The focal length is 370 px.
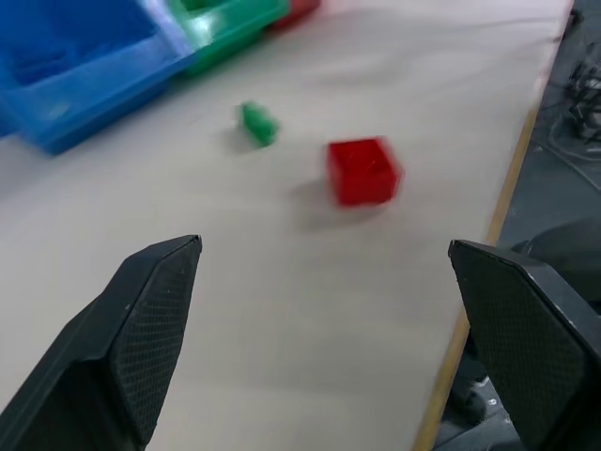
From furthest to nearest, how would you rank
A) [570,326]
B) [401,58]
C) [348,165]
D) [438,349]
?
1. [401,58]
2. [348,165]
3. [438,349]
4. [570,326]

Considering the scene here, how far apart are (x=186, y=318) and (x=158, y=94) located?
230mm

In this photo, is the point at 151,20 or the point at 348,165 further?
the point at 151,20

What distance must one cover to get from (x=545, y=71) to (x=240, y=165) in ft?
0.85

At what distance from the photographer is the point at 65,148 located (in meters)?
0.23

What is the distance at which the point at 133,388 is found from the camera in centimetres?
6.2

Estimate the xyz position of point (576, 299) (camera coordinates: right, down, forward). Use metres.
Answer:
(0.050, 0.013, 0.066)

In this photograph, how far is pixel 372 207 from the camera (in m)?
0.19

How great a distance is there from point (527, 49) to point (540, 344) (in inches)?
13.85

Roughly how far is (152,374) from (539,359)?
0.232 ft

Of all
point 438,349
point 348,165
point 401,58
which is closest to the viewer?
point 438,349

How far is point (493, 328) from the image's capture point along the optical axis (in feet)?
0.27

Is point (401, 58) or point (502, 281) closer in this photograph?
point (502, 281)

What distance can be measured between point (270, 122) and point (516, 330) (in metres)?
0.21

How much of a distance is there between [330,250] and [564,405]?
0.12 metres

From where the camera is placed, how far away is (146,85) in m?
0.23

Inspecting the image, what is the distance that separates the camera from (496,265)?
0.265ft

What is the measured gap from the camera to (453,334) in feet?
0.47

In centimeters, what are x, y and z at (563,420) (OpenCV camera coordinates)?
(4.4, 3.3, 6.1)

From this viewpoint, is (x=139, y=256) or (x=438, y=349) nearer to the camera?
(x=139, y=256)

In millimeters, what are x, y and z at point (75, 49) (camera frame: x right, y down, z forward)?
(-185, -146, 303)

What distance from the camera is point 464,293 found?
0.10m

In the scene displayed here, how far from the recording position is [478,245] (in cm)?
9.5
